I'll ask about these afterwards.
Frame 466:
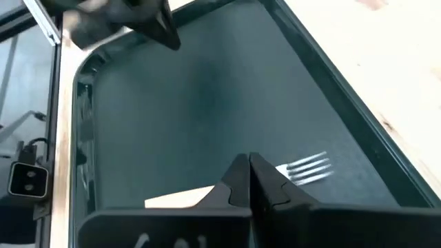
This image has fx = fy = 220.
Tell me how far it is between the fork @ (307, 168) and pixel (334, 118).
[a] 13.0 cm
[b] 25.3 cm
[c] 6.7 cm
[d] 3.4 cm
c
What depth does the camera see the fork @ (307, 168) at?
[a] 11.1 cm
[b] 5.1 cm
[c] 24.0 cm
c
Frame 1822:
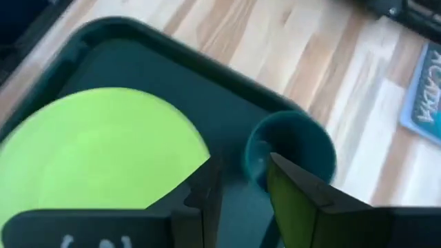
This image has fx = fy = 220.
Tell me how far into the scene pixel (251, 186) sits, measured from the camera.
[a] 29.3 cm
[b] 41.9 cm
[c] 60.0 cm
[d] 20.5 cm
a
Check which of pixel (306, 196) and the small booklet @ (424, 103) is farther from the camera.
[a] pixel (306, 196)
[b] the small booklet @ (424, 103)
b
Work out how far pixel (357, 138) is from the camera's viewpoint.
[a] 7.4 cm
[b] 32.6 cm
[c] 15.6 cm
b
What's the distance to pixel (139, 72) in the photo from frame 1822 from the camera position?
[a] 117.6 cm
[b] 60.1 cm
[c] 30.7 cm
c
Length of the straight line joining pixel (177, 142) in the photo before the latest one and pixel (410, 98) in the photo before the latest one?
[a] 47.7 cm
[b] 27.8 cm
b
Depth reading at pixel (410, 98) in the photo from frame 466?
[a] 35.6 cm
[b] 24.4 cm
b
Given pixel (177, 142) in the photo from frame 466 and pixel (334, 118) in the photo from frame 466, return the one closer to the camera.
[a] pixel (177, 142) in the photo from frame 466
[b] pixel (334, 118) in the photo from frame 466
b
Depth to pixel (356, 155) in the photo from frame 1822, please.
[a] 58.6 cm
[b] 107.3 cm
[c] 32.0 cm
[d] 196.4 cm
c
